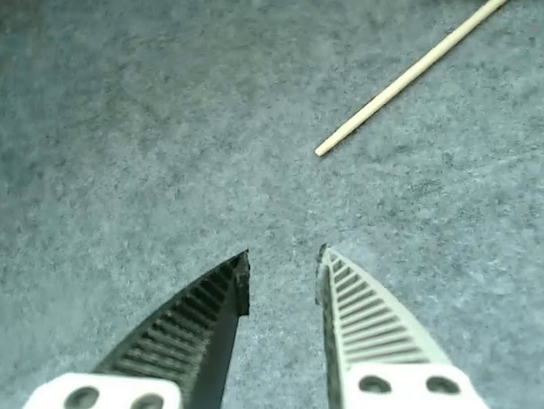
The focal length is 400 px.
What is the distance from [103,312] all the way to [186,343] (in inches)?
6.05

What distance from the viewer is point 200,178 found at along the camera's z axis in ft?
0.713

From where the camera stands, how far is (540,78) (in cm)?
19.6

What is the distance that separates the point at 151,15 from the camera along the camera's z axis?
0.741ft

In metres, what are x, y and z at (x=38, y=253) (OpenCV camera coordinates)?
(-0.135, 0.028, 0.230)

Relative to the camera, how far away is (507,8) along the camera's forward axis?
200mm

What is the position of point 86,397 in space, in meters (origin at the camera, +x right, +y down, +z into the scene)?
(-0.034, 0.036, 0.074)

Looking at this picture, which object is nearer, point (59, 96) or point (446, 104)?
point (446, 104)

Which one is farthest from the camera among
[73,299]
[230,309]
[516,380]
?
[73,299]

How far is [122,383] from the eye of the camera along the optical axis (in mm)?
74

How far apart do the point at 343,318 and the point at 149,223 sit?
0.492 ft

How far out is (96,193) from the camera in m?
0.226

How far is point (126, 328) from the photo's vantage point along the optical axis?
22.1 centimetres

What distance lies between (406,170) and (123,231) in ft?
0.511

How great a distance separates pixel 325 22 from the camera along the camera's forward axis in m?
0.212

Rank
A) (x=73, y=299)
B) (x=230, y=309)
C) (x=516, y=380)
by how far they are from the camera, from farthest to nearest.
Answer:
(x=73, y=299) > (x=516, y=380) > (x=230, y=309)

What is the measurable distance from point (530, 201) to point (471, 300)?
2.21 inches

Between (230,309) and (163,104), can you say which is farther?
(163,104)

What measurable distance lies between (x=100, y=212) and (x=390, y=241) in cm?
15.9

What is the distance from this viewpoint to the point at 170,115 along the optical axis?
0.728 ft

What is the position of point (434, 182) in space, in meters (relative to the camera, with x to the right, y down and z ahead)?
(0.082, -0.011, 0.201)

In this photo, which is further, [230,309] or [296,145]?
[296,145]

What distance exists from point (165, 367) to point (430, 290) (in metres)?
0.153
